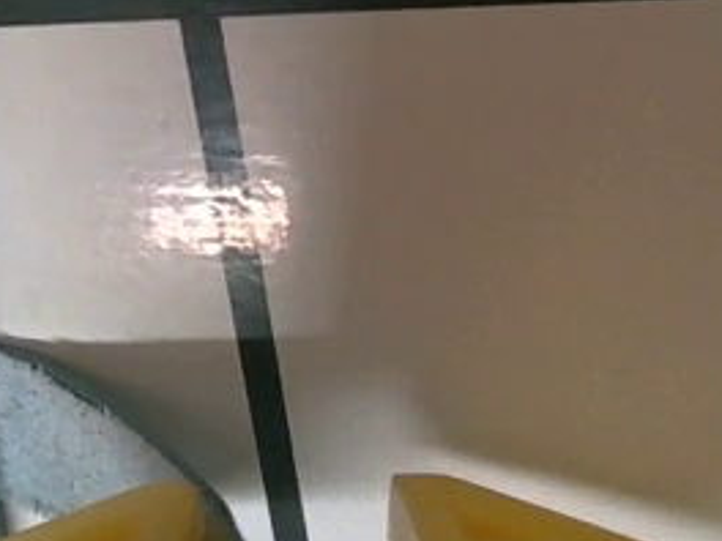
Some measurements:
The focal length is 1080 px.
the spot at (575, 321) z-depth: 95 mm
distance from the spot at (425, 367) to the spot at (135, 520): 31 mm
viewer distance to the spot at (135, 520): 83 mm
